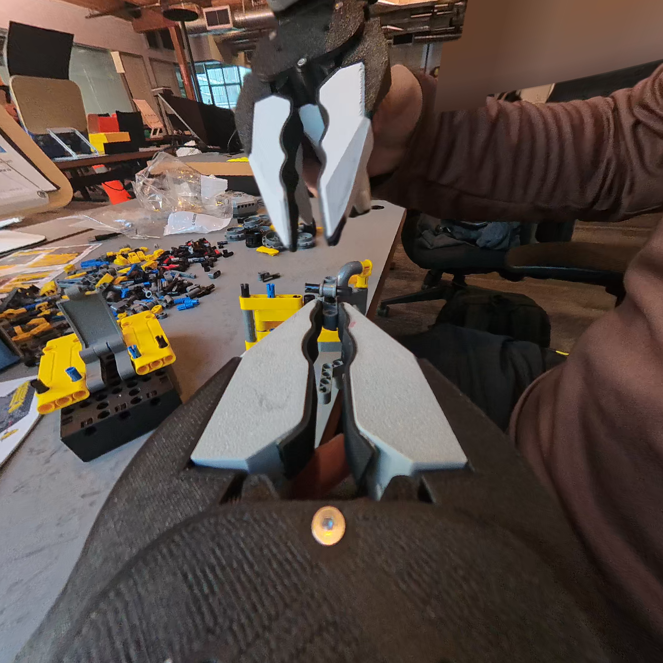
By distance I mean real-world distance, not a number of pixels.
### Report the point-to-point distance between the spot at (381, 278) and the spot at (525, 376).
around 20.0 centimeters

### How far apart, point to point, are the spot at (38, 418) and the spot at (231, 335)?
around 13.6 centimeters

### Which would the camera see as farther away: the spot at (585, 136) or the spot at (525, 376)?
the spot at (525, 376)

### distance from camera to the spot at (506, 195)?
around 27.1 centimeters

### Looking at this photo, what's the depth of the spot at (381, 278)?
around 34.1 centimeters

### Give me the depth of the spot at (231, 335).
around 25.4 centimeters

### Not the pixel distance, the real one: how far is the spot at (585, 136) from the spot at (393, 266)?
around 171.3 centimeters

